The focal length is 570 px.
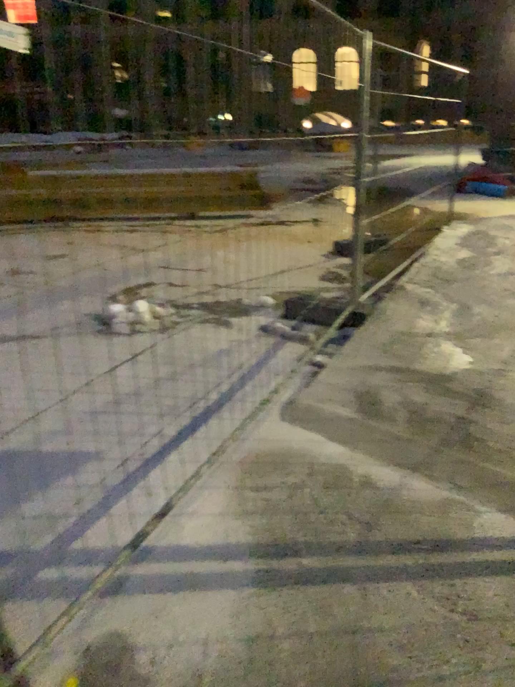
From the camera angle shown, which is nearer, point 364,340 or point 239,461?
point 239,461

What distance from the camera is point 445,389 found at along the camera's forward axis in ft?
10.1

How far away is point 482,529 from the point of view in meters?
2.09

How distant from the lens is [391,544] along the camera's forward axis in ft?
6.63

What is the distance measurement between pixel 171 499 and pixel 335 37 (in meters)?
2.66

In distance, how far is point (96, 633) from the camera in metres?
1.66

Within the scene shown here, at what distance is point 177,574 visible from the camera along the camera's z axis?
1880mm

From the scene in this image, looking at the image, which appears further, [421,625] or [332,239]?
[332,239]

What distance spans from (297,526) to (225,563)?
12.9 inches

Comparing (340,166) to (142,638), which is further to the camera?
(340,166)

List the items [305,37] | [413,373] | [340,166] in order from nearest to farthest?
[305,37] < [413,373] < [340,166]

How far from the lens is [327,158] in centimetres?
331

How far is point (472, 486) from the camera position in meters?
2.32

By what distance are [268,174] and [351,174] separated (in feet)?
4.76

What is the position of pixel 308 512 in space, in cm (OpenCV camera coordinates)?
(20, 68, 219)

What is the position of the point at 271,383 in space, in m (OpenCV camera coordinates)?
(0.08, 0.27, 3.24)

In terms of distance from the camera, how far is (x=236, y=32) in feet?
6.78

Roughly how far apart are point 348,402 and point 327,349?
718mm

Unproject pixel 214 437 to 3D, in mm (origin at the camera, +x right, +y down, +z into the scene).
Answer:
(-201, 487, 2740)

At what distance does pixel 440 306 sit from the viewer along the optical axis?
4270 millimetres

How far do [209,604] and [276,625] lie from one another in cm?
22

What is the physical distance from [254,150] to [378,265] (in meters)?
2.76

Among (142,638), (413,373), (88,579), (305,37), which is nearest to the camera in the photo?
(142,638)
